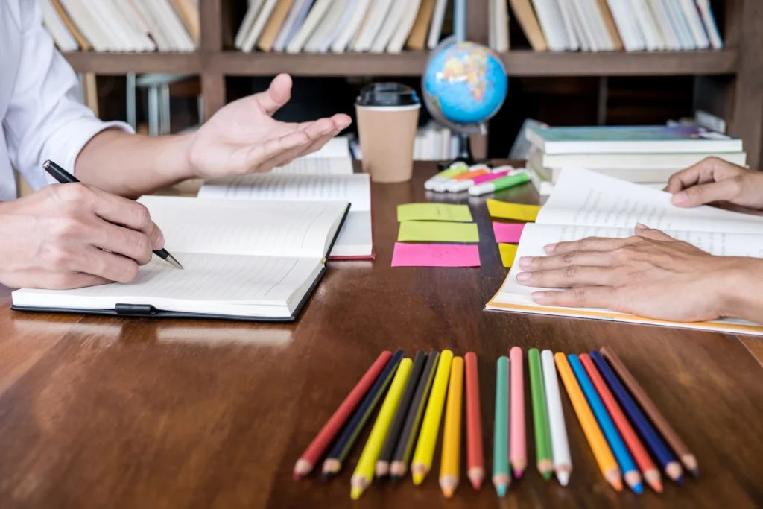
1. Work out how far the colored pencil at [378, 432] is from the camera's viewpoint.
24.6 inches
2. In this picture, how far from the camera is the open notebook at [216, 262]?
34.3 inches
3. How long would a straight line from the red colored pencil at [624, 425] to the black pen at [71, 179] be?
18.1 inches
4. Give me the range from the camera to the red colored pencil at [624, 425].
24.9 inches
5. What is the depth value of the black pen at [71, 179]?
34.0 inches
